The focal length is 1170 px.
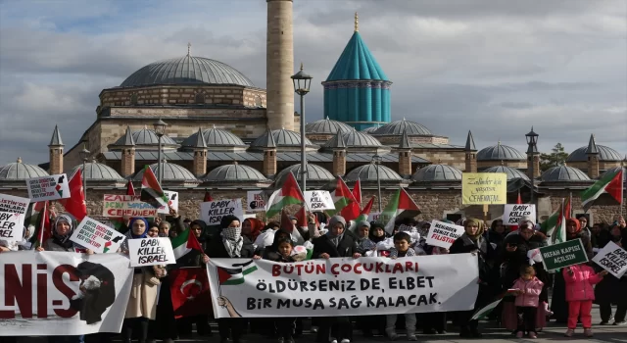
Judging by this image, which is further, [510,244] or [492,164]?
[492,164]

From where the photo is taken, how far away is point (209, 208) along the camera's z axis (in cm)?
1691

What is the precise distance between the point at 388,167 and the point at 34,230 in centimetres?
4212

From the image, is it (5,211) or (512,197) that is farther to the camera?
(512,197)

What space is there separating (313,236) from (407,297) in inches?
91.1

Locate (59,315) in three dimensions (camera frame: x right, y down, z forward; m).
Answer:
(-2.40, 1.35, 11.07)

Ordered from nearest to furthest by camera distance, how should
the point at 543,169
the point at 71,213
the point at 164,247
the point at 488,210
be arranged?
the point at 164,247 < the point at 71,213 < the point at 488,210 < the point at 543,169

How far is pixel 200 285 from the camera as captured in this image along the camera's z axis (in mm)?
12281

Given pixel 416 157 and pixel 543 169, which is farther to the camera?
pixel 543 169

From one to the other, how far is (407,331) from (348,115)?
188 ft

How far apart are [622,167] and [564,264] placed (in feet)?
31.2

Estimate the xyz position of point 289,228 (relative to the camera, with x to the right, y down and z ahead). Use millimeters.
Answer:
(-282, 673, 13781)

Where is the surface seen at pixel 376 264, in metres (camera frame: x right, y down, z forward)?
(0.65, 0.96, 12.12)

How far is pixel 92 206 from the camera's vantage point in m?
46.8

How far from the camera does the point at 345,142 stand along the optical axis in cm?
5806

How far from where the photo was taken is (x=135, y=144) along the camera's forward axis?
5472 cm

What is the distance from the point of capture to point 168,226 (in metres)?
12.3

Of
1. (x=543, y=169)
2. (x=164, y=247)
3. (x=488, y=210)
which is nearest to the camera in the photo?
(x=164, y=247)

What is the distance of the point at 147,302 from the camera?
37.8 ft

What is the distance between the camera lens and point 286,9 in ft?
164

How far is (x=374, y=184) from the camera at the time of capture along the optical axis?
163 ft

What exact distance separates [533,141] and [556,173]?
23.5m

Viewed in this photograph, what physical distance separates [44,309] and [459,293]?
4.26m
